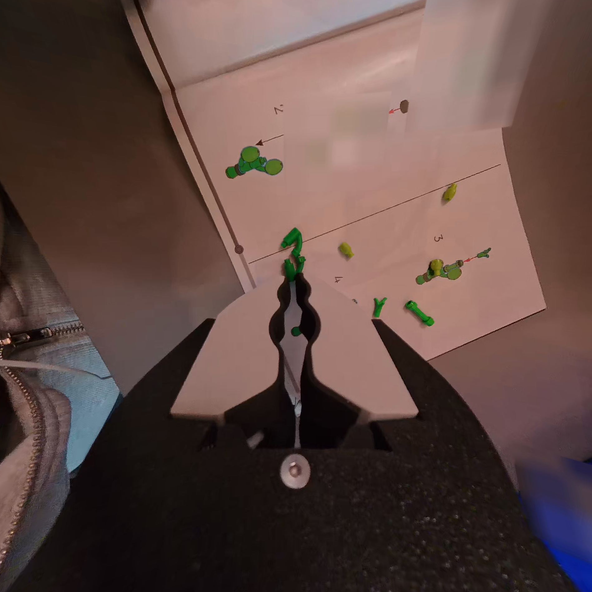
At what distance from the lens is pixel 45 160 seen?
0.130m

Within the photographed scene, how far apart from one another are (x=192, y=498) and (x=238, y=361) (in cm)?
3.6

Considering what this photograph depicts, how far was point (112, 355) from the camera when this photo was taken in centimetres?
14.2

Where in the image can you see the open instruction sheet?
(322, 198)

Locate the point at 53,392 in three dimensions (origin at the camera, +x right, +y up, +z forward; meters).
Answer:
(-0.132, -0.052, 0.137)

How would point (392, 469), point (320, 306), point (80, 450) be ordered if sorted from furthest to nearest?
point (80, 450) > point (320, 306) > point (392, 469)

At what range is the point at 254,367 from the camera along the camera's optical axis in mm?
75

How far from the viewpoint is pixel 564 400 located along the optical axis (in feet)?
0.560

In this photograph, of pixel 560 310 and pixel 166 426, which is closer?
pixel 166 426

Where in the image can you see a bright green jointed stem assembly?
(294, 252)

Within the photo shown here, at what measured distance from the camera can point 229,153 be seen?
137mm

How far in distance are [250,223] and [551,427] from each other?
241 mm

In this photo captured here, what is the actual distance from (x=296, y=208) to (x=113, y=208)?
9.8 cm

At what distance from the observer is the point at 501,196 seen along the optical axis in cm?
15.5

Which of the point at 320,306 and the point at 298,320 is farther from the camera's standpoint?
the point at 298,320

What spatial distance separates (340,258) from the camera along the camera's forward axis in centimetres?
14.9

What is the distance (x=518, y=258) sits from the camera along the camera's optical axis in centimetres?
16.0

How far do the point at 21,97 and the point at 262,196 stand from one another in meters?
0.127

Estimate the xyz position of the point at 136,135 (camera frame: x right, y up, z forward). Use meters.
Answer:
(-0.085, 0.085, 0.133)
